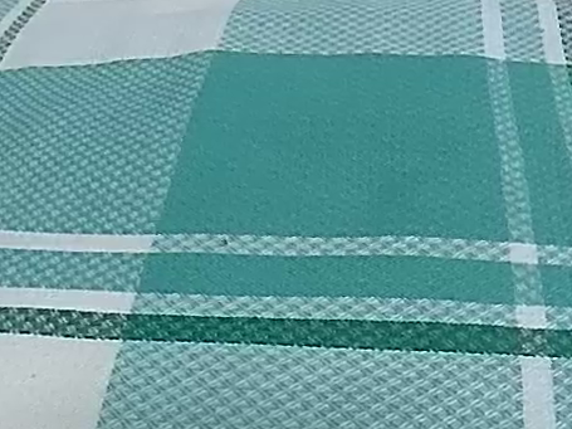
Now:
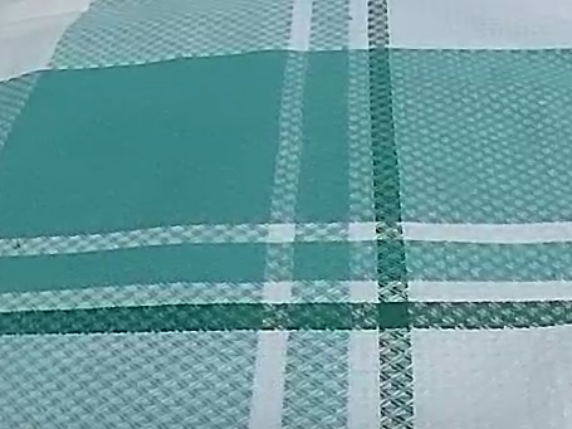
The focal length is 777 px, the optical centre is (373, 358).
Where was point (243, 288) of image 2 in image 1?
[494, 310]
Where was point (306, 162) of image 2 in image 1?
[531, 181]
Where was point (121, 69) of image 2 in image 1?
[305, 59]
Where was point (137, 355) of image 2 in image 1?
[392, 376]
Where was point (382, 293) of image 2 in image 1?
out of view
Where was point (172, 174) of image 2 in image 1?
[391, 179]
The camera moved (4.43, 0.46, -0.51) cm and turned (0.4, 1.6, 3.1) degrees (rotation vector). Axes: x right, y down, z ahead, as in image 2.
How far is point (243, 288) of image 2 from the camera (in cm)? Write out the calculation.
Same point in image 1: (494, 310)
Lens distortion: small
Corrected for the turn = (494, 310) rotated by (-0.4, -1.6, -3.1) degrees = (469, 310)
Shift in x = 469 − 243 = 226 px
Pixels from centre = 469 − 373 = 96 px
Depth = (focal length × move right − pixels from centre × move ahead) ÷ shift = (777 × 4.43 − 96 × (-0.51)) ÷ 226 = (3442.11 − (-48.96)) ÷ 226 = 3491.07 ÷ 226 = 15.4 cm
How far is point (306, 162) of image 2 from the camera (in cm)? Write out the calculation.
Same point in image 1: (531, 181)
Lens distortion: small
Corrected for the turn = (531, 181) rotated by (-0.4, -1.6, -3.1) degrees = (499, 180)
Shift in x = 499 − 306 = 193 px
Pixels from centre = 499 − 373 = 126 px
Depth = (focal length × move right − pixels from centre × move ahead) ÷ shift = (777 × 4.43 − 126 × (-0.51)) ÷ 193 = (3442.11 − (-64.26)) ÷ 193 = 3506.37 ÷ 193 = 18.2 cm
